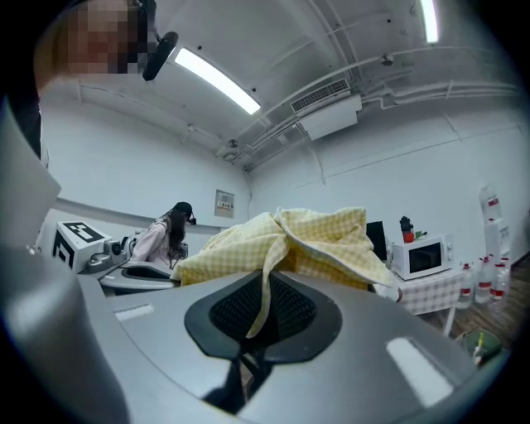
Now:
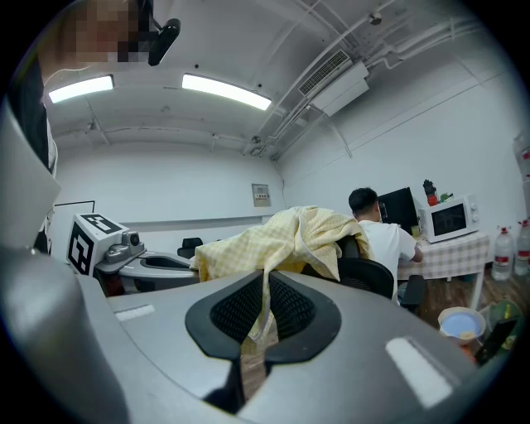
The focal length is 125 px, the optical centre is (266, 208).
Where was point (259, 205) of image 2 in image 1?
[220, 215]
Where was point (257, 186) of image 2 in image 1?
[222, 194]
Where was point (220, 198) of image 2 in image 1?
[177, 197]
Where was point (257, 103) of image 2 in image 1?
[247, 106]
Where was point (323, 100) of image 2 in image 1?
[311, 122]
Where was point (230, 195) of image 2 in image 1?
[190, 196]
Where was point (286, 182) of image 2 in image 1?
[254, 196]
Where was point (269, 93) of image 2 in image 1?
[261, 100]
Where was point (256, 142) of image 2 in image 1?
[232, 146]
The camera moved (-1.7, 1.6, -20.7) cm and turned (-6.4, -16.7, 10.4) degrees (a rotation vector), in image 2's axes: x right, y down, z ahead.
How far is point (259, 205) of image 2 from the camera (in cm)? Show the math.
Same point in image 1: (220, 215)
Lens distortion: small
Without the rotation = (220, 215) rotated by (6.4, 16.7, -10.4) degrees = (259, 206)
Disparity in y = 206 − 205 = 1 px, too small to triangulate
Estimated depth ≈ 282.1 cm
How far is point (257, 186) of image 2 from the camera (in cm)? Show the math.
Same point in image 1: (222, 194)
Lens distortion: small
Without the rotation = (222, 194) rotated by (6.4, 16.7, -10.4) degrees = (257, 186)
Disparity in x = 257 − 257 = 0 px, too small to triangulate
Estimated depth ≈ 291.2 cm
